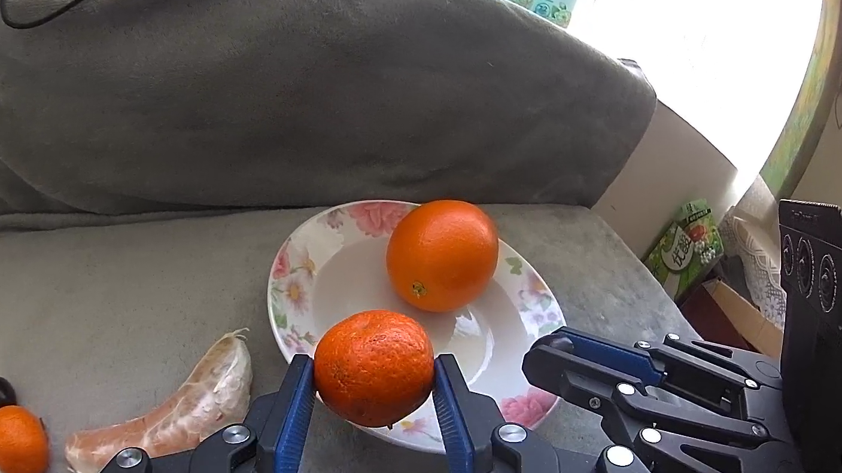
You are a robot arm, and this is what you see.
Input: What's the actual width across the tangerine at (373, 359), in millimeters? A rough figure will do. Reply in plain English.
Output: The tangerine at (373, 359) measures 37 millimeters across.
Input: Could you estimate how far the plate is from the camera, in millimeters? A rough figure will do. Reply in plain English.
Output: Measured from the camera, the plate is 217 millimeters away.
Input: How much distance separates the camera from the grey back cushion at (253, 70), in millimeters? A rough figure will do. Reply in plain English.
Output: From the lens, the grey back cushion at (253, 70) is about 183 millimeters away.
